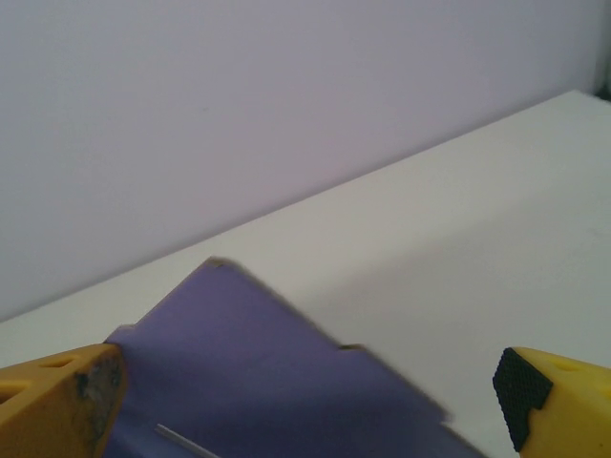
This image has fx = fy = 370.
[request] Which is closer to the camera if you compare point (389, 121) and the purple sheet seen at (268, 383)?
[reply] It's the purple sheet seen at (268, 383).
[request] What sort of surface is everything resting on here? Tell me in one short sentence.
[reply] It's a plain white, flat surface next to a pale wall.
[request] Point (312, 225) — depth in inches?
[reply] It's 19.5 inches away.
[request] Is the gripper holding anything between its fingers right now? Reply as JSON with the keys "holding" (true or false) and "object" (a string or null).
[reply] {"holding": false, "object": null}
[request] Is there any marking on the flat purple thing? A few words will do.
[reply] A thin, pale line near the bottom
[request] Give the 3D distance separating point (325, 234) and the purple sheet seen at (268, 383). [inches]
[reply] approx 14.9 inches
[request] Nearer to camera: point (189, 221), or point (325, 234)?
[reply] Should be point (325, 234).
